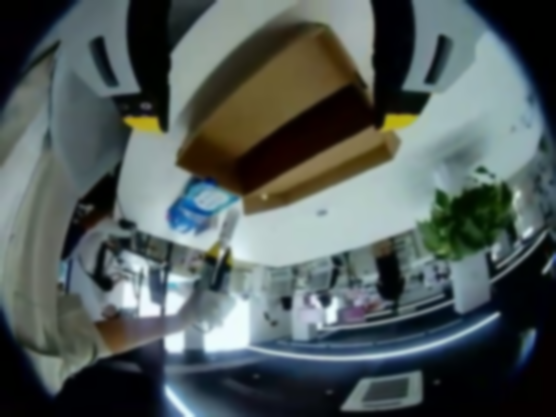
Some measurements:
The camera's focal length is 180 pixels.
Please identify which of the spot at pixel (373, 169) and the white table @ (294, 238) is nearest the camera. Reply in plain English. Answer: The spot at pixel (373, 169) and the white table @ (294, 238) differ in depth, and the closer of them is the spot at pixel (373, 169).
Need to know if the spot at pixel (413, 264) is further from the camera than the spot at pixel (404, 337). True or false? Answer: False.
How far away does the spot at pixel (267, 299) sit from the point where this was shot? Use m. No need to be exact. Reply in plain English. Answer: The spot at pixel (267, 299) sits 3.3 m from the camera.
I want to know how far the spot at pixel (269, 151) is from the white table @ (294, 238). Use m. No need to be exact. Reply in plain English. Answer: Measured in 3D, the distance from the spot at pixel (269, 151) to the white table @ (294, 238) is 0.6 m.
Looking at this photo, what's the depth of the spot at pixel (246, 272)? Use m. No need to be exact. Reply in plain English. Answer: The camera sees the spot at pixel (246, 272) at a depth of 5.0 m.
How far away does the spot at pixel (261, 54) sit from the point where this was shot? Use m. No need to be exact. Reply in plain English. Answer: From the lens, the spot at pixel (261, 54) is about 0.2 m away.
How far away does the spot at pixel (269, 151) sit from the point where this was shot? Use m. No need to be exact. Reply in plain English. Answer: The camera sees the spot at pixel (269, 151) at a depth of 0.3 m.
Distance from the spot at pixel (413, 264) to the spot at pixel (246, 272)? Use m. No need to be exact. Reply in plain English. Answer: The spot at pixel (413, 264) lies at a distance from the spot at pixel (246, 272) of about 4.2 m.
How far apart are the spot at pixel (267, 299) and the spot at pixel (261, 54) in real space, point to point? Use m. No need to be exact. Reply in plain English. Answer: distance from the spot at pixel (267, 299) to the spot at pixel (261, 54) is roughly 3.7 m
